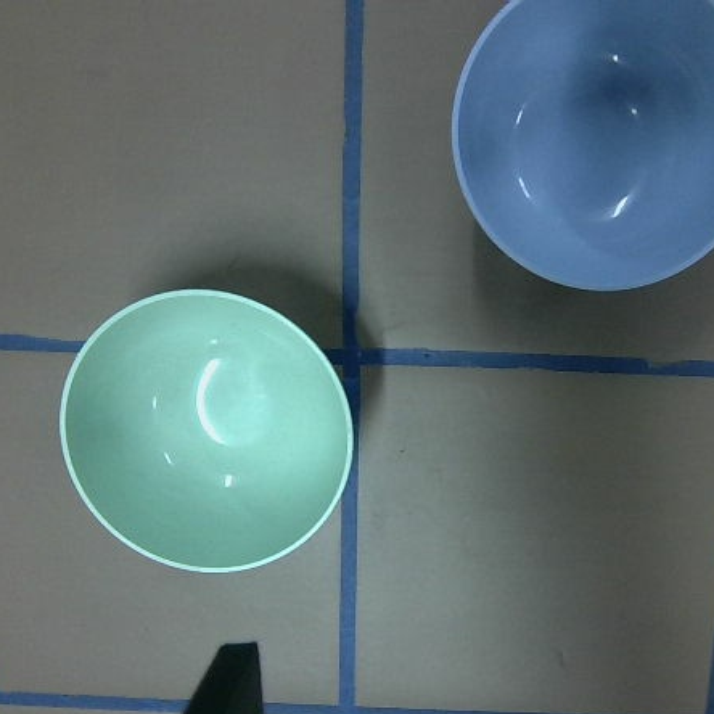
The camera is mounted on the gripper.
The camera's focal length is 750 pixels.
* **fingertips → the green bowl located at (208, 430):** 32 centimeters
